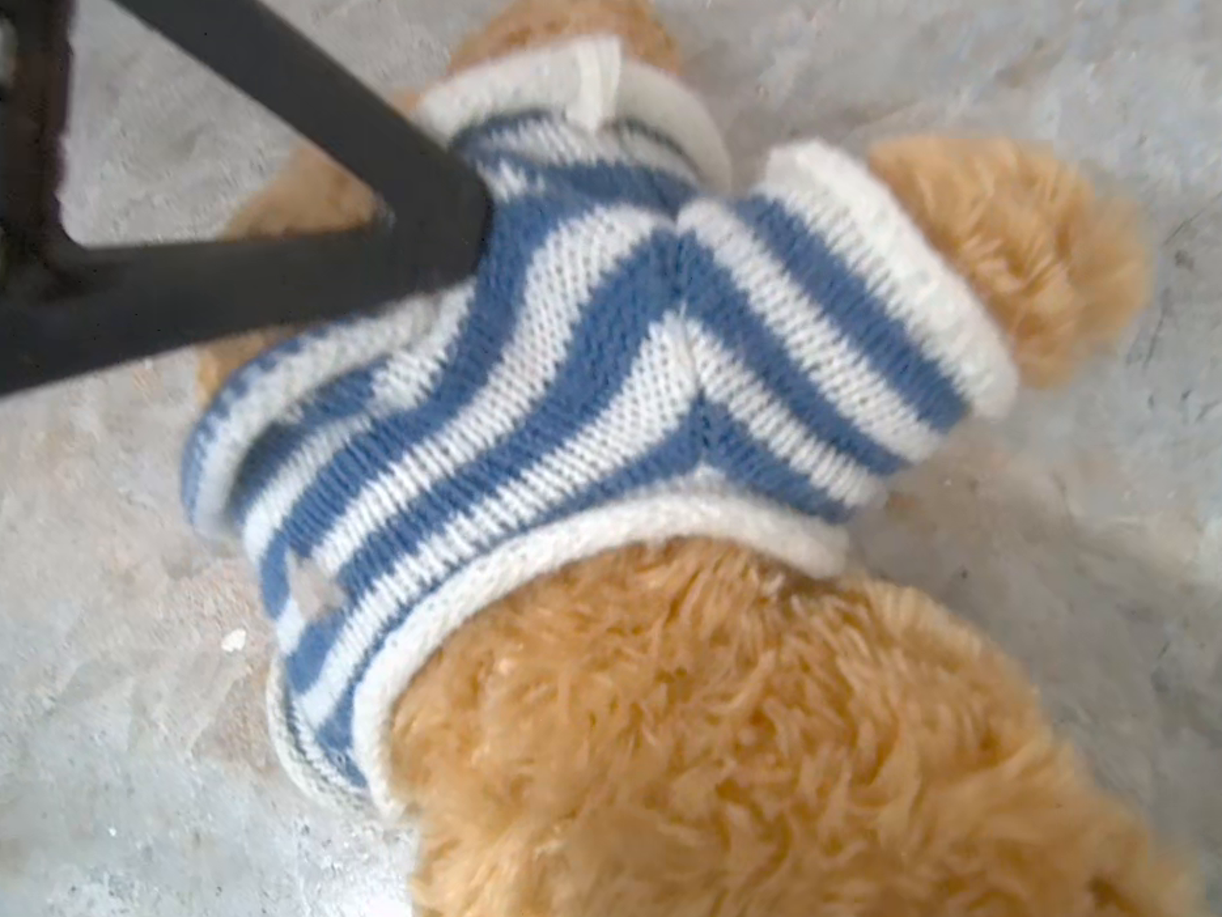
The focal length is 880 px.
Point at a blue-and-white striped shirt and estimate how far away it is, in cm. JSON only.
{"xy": [687, 363], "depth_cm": 13.1}
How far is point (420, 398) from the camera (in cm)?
13.9
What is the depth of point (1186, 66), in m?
0.229
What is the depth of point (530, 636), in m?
0.136
